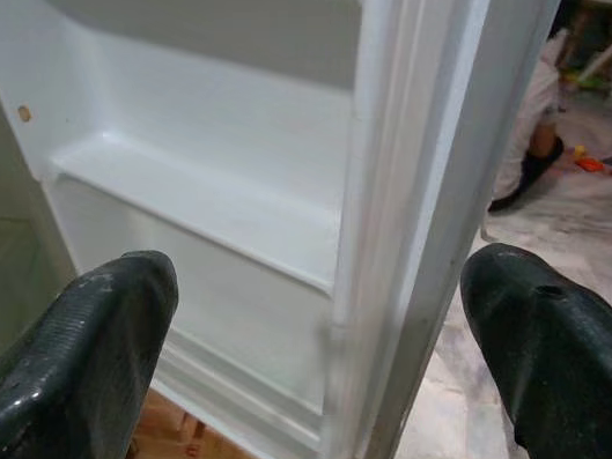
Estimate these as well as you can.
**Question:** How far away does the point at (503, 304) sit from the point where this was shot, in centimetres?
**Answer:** Relative to the camera, the point at (503, 304) sits at a depth of 8.8 cm.

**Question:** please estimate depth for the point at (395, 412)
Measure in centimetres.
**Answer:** Measured from the camera, the point at (395, 412) is 43.0 cm away.

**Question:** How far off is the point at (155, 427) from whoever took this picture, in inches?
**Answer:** From the lens, the point at (155, 427) is about 31.7 in away.

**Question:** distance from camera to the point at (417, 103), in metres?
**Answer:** The point at (417, 103) appears at a camera distance of 0.245 m.

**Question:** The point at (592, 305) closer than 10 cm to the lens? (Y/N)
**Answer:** Y

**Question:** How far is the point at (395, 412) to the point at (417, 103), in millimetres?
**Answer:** From the point at (395, 412) to the point at (417, 103) it is 299 mm.

